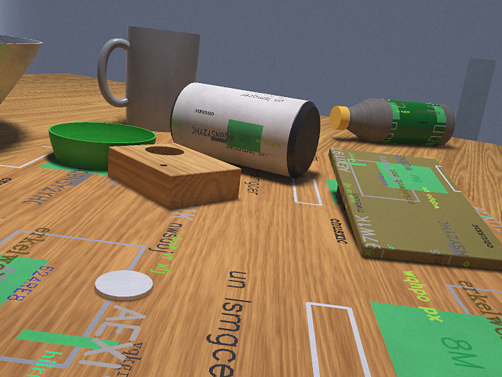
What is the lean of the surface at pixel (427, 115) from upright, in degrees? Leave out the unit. 31
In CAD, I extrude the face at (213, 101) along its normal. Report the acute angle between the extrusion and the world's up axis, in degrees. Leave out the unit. 48
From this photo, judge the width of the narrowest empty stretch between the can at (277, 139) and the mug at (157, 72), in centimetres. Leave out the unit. 7.8
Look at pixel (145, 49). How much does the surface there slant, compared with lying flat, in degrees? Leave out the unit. 89
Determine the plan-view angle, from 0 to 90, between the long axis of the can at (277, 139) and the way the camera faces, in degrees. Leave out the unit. 65
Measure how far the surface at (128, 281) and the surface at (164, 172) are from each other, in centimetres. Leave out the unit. 11.4
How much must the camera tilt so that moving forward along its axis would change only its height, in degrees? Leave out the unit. 74
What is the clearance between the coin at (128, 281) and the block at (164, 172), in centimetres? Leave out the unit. 9.5
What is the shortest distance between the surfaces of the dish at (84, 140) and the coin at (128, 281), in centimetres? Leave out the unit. 17.5
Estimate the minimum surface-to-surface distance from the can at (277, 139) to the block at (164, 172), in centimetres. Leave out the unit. 3.2
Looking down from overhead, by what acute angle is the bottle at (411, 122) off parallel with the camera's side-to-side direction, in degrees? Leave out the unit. 19
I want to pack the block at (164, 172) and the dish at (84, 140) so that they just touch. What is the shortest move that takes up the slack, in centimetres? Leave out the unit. 0.6
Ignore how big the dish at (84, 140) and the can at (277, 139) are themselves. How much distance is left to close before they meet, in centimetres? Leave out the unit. 1.7
